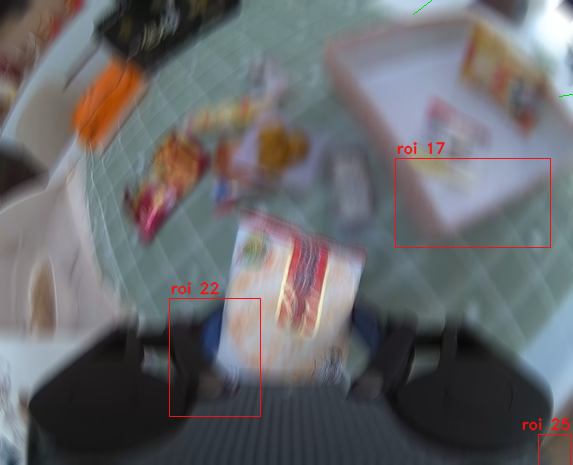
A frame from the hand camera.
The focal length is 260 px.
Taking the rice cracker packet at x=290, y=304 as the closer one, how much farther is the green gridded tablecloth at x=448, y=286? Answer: 82 mm
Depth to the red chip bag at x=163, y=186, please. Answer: 290 mm
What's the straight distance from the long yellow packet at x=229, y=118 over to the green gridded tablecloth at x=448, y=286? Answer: 275 mm
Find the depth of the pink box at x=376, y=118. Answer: 175 mm
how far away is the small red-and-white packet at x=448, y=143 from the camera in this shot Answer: 198 mm
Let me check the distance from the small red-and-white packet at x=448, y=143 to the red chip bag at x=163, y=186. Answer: 307 mm
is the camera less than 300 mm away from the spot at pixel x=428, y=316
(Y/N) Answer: Y
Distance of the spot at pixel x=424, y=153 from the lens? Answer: 207 mm
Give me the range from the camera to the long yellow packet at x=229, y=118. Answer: 269 mm
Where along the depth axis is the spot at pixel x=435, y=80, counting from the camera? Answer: 223 mm
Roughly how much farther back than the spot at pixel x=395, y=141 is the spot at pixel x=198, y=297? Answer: 101 mm
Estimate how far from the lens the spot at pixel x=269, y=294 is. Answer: 117 mm
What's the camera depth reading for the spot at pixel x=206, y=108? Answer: 307 mm
